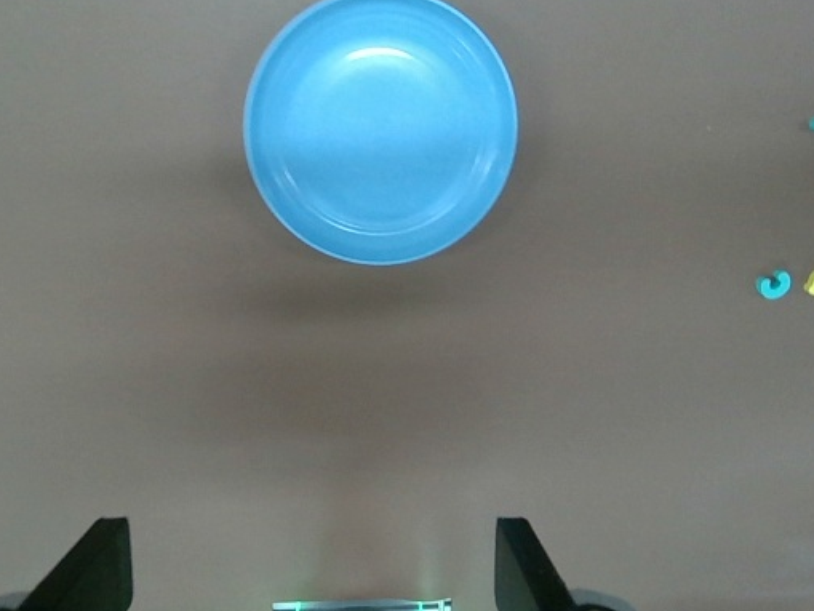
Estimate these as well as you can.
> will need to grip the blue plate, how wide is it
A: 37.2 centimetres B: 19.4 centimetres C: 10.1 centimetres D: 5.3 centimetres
B
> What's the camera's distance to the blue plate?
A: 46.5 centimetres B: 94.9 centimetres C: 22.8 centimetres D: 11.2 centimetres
A
